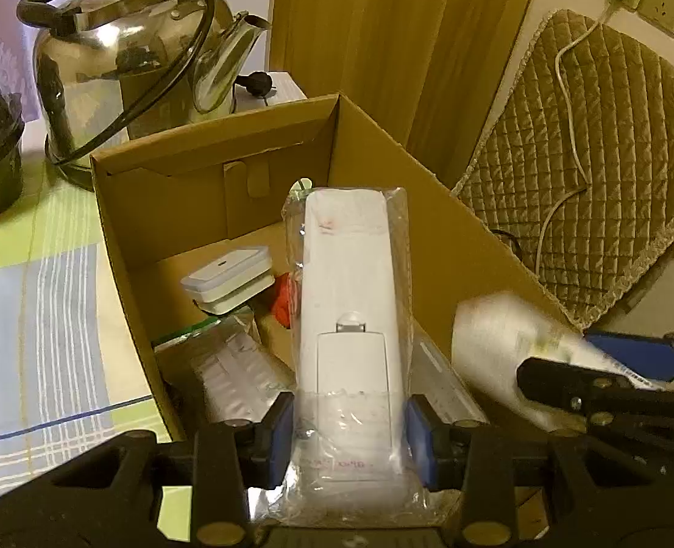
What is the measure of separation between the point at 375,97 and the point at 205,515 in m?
0.78

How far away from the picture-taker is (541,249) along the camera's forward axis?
28.00 inches

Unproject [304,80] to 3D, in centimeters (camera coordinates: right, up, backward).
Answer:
(-5.3, 30.7, -67.5)

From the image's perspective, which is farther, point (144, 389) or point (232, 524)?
point (144, 389)

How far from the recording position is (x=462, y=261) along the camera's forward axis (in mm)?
300

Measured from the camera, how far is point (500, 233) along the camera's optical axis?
0.85 m

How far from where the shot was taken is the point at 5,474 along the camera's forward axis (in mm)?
243

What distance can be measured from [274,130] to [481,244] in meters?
0.18

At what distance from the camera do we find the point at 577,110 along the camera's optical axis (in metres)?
0.63

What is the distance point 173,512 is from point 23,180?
1.358ft

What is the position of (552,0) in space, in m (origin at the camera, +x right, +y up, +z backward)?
(0.388, 0.508, -0.656)

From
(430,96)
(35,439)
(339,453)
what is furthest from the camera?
(430,96)

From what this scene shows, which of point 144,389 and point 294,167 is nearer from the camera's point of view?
point 144,389

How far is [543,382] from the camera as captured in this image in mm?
158

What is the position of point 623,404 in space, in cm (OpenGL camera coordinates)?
(8.9, -4.0, -11.7)

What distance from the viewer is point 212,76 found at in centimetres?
37.5

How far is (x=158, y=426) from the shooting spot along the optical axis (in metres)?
0.29

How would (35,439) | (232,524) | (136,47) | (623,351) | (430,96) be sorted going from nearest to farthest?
(232,524) < (623,351) < (35,439) < (136,47) < (430,96)

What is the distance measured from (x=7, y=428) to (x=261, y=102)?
1.582 feet

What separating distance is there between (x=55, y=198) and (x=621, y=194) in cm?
75.7

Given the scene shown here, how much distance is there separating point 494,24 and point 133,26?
663mm

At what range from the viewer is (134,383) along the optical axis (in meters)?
0.31
